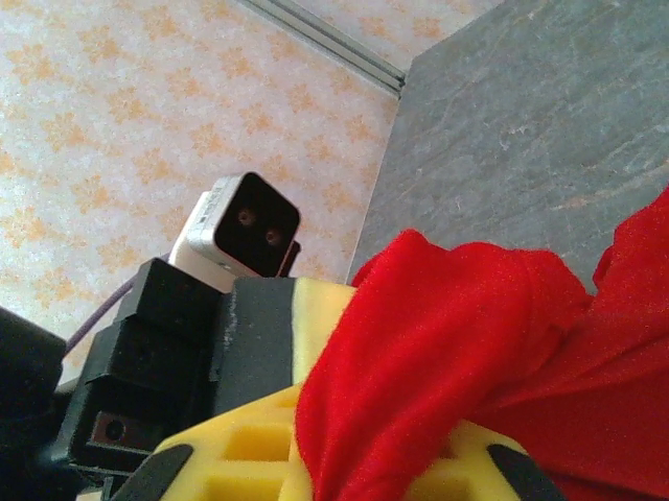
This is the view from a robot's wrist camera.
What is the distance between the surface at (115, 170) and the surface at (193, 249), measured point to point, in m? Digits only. 0.51
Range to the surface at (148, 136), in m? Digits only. 0.62
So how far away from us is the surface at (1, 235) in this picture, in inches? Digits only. 21
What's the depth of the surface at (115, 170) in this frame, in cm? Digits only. 60
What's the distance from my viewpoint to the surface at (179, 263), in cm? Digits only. 18
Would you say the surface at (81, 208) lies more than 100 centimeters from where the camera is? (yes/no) no
